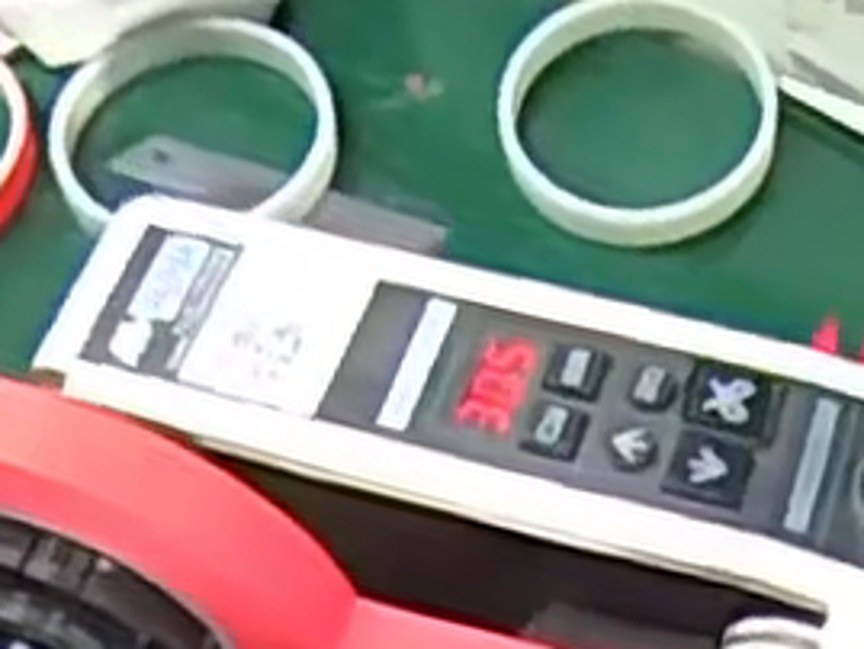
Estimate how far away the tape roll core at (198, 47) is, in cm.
62.6
